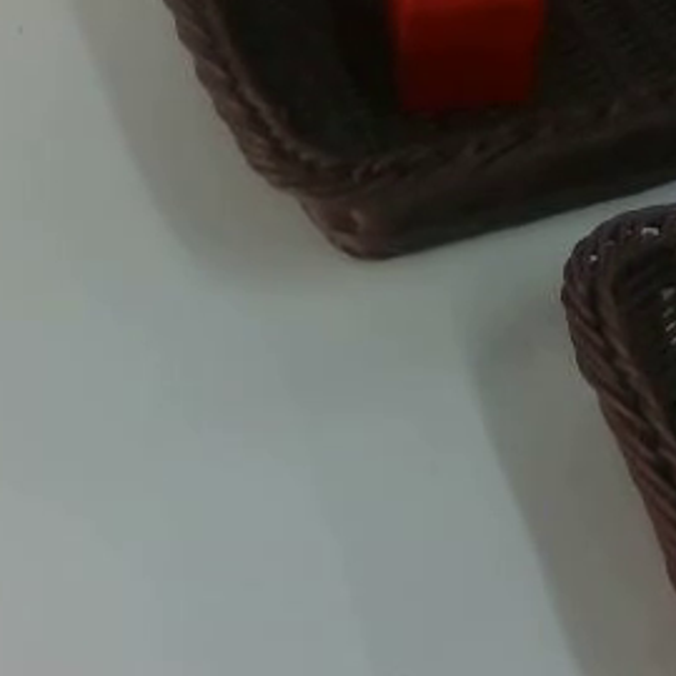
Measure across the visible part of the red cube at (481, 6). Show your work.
Real span ≈ 5.2 cm
Edge pixels: (392, 13), (541, 2)
Apparent span = √((541 - 392)² + (13 - 2)²) = 149 px
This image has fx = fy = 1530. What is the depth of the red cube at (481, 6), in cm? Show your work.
Distance = focal length · real span / apparent span = 1530 · 5.2 / 149 = 53.4 cm
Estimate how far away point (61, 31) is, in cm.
61.6
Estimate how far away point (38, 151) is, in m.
0.579
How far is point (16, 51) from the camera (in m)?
0.608
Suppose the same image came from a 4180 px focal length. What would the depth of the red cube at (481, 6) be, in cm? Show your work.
Distance = focal length · real span / apparent span = 4180 · 5.2 / 149 = 145.9 cm
